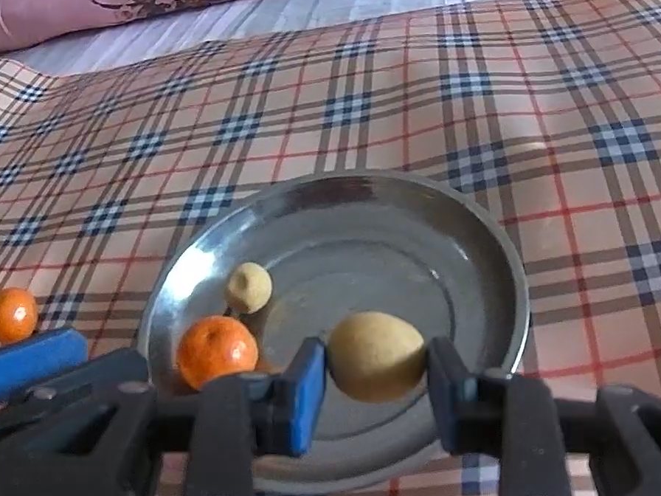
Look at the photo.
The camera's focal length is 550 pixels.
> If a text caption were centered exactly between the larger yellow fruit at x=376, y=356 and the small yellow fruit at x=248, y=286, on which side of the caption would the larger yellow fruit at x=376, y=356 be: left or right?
right
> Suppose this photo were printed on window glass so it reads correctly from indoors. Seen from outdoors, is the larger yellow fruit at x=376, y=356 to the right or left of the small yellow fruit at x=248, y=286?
left
